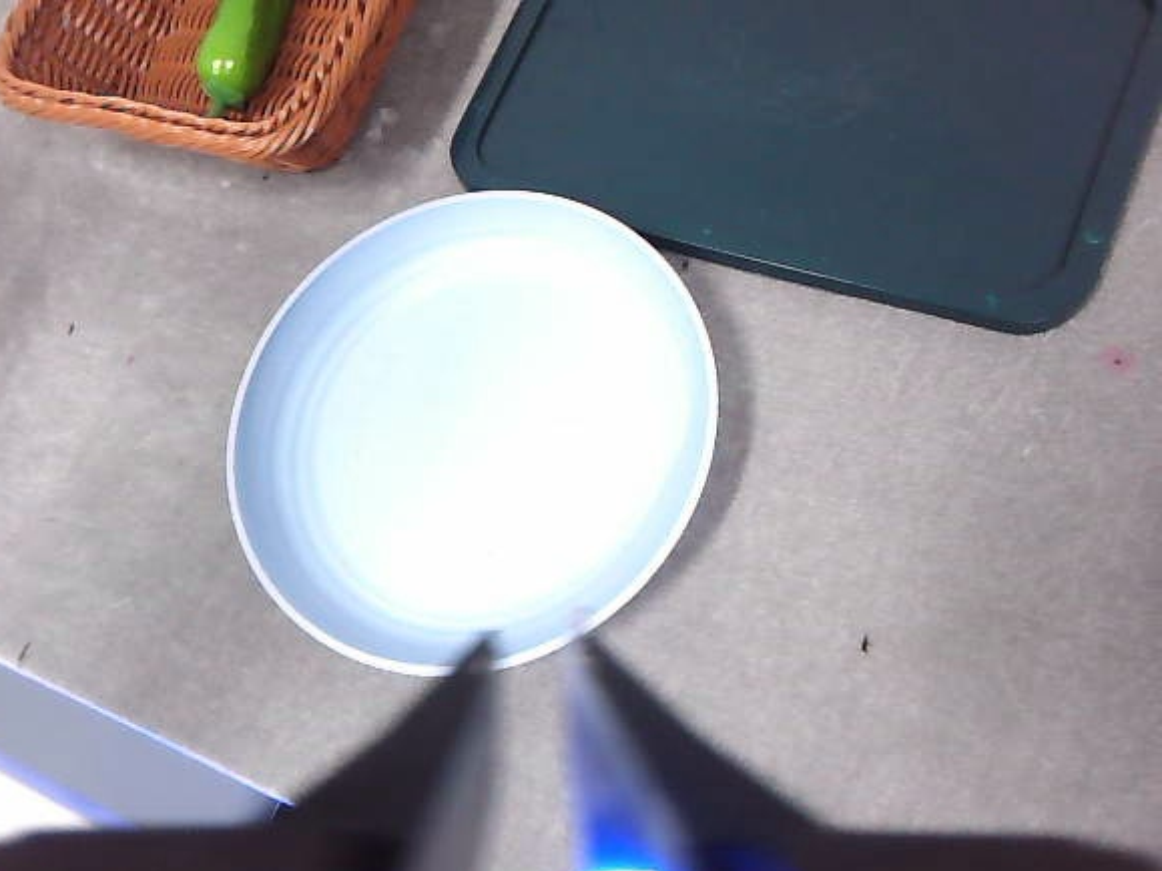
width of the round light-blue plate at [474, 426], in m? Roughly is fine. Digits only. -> 0.20
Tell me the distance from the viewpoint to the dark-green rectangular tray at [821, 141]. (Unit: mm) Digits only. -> 370
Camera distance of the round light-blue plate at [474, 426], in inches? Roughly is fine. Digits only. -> 15
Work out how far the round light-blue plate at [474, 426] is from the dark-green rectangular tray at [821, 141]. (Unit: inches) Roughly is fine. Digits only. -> 7
